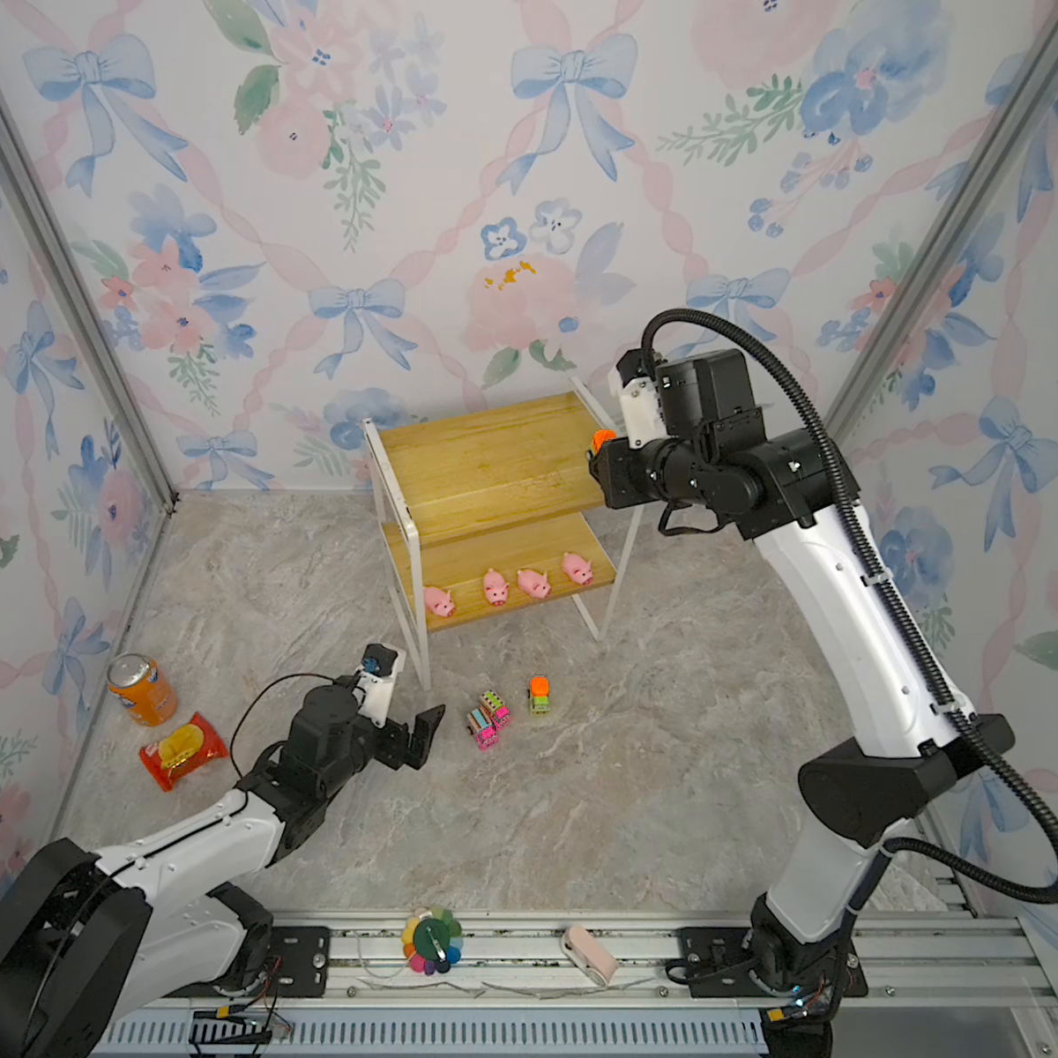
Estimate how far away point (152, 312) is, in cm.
98.1
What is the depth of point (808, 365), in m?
1.051
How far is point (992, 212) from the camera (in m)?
0.823
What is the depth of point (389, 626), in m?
1.045
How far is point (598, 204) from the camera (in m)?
0.867
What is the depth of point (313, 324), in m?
1.000
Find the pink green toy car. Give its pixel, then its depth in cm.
(493, 705), 92.6 cm
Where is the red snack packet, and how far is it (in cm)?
(192, 743), 90.2 cm
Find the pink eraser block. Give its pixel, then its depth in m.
(577, 943), 0.741 m
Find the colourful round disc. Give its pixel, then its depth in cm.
(432, 944), 76.0 cm
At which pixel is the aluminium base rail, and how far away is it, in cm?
(512, 989), 74.1 cm
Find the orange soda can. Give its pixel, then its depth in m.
(137, 680), 0.862 m
